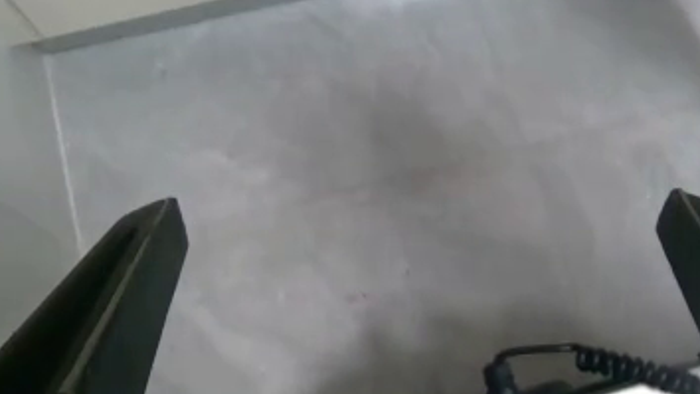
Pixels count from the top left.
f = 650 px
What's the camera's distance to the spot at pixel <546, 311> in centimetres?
75.7 centimeters
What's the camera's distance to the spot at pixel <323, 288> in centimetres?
77.1 centimeters
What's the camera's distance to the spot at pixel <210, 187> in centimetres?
80.9 centimeters
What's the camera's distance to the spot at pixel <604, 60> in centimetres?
86.4 centimeters
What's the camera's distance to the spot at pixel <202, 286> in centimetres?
77.7 centimeters
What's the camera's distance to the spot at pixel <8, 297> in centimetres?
57.1 centimeters
